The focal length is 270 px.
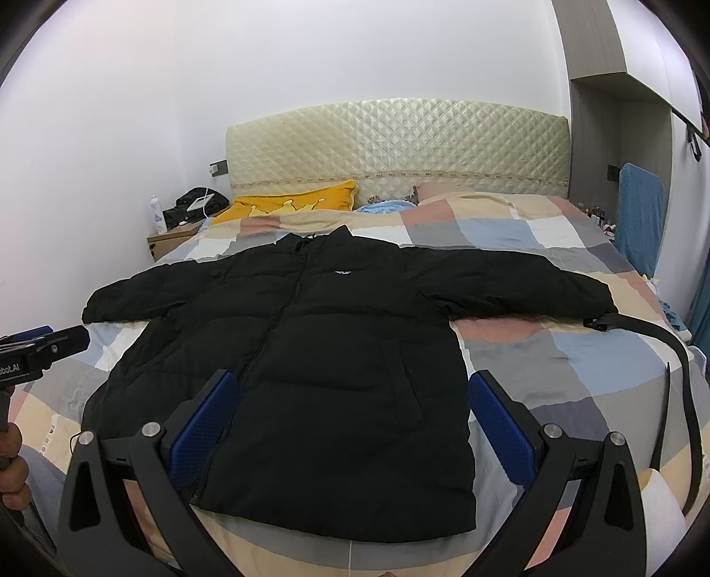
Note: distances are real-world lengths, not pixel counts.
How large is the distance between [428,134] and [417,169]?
177mm

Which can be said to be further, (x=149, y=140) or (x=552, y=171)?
(x=149, y=140)

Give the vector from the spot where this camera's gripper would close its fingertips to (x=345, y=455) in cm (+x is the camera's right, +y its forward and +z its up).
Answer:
(-0.8, 9.6, -11.7)

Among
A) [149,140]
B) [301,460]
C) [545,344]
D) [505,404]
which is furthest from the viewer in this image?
[149,140]

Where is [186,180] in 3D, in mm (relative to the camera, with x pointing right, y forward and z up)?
(-1102, 1458, 735)

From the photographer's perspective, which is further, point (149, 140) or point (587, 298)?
point (149, 140)

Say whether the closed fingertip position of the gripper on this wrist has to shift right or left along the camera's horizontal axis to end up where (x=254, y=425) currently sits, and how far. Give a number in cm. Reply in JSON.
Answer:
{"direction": "left", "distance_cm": 10.8}

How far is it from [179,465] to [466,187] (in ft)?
4.135

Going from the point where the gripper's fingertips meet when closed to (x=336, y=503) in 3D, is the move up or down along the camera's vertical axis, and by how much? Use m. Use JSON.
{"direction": "down", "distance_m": 0.146}

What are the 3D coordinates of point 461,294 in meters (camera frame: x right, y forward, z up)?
(0.195, 0.465, -0.005)

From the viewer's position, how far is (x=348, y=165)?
3.833 feet

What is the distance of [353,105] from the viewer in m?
1.033

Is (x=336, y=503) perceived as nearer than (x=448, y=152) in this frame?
Yes

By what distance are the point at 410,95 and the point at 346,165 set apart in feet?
1.542

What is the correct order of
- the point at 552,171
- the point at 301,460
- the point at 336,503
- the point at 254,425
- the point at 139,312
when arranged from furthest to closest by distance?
the point at 552,171
the point at 139,312
the point at 254,425
the point at 301,460
the point at 336,503

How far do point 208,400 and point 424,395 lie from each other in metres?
0.267

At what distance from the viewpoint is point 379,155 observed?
112.5 cm

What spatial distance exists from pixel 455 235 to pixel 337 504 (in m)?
0.788

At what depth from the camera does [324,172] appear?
1.204m

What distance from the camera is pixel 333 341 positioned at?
385mm

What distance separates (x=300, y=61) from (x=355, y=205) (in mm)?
839

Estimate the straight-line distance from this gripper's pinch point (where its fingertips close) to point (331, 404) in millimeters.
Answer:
180

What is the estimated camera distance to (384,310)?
454 mm

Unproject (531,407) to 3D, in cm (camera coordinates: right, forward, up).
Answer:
(24.4, 29.0, -15.7)

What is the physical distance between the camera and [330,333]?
0.399m

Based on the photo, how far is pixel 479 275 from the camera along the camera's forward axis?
1.605ft

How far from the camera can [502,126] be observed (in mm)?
918
